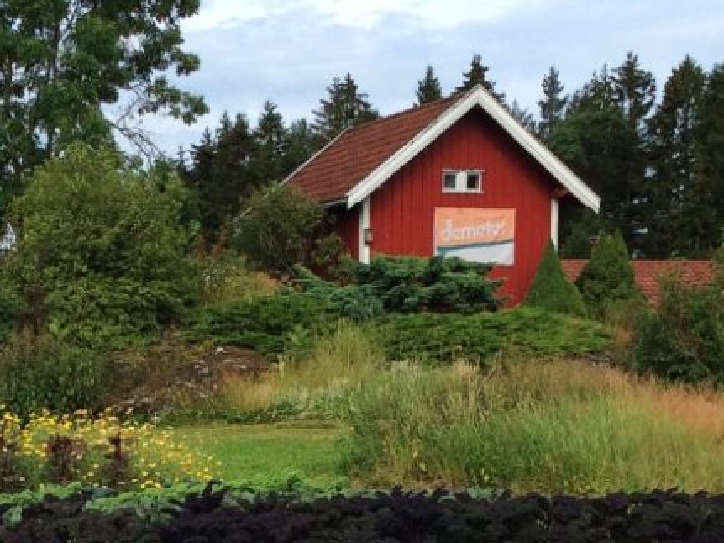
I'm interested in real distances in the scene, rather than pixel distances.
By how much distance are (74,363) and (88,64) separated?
15206mm

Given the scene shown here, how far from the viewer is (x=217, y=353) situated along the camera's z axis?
15.7 meters

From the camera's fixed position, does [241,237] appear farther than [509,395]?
Yes

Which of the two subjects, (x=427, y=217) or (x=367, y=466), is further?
(x=427, y=217)

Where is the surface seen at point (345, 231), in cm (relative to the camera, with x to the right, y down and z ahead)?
(-36, -81, 2824)

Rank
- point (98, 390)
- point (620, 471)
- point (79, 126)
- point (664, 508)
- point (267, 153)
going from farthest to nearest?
1. point (267, 153)
2. point (79, 126)
3. point (98, 390)
4. point (620, 471)
5. point (664, 508)

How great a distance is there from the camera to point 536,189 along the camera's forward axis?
95.6 feet

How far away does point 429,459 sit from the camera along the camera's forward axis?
9.20 m

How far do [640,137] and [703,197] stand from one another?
8525 mm

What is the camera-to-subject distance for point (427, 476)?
916cm

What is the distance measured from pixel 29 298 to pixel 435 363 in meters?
4.99

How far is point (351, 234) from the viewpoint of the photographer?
2804cm

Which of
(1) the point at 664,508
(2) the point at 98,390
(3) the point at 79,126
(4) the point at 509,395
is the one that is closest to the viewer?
(1) the point at 664,508

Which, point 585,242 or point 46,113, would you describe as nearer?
point 46,113

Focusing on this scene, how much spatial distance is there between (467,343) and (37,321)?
16.6ft

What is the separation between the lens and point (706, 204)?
2269 inches

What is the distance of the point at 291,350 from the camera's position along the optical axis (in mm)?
15791

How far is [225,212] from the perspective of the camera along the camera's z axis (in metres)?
47.3

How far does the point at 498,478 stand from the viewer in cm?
892

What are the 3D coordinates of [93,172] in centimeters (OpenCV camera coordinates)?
(-372, -138, 1894)

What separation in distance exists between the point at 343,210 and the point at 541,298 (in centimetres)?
451

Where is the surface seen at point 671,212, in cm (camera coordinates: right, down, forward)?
(1284, -246, 6118)

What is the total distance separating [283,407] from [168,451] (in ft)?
14.8
